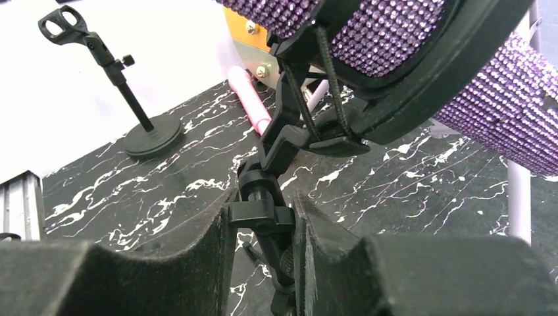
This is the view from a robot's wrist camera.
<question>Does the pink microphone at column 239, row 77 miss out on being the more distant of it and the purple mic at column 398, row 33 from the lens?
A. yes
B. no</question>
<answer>B.</answer>
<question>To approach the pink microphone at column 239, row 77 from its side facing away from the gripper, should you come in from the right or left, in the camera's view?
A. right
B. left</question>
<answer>B.</answer>
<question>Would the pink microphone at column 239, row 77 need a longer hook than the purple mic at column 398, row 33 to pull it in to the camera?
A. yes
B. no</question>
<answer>A.</answer>
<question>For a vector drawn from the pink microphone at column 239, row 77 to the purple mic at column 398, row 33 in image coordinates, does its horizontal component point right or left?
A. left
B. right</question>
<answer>B.</answer>
